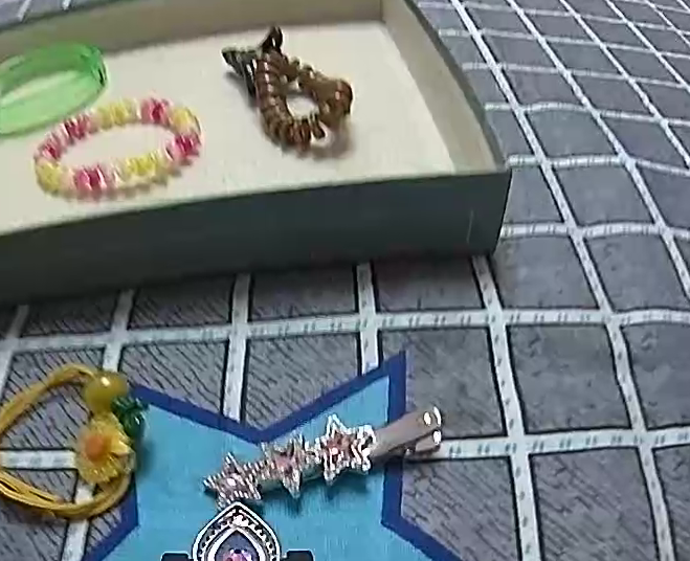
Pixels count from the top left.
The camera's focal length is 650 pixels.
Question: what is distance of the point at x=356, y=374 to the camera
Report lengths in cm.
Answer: It's about 18.4 cm away.

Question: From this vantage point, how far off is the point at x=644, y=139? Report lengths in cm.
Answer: It's about 27.5 cm away.

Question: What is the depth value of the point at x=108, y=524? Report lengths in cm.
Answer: Around 15.0 cm.

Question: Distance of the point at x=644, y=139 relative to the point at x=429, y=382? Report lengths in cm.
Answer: 17.9 cm

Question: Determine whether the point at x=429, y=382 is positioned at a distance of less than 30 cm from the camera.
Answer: yes

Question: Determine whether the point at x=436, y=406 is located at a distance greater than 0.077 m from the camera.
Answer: yes

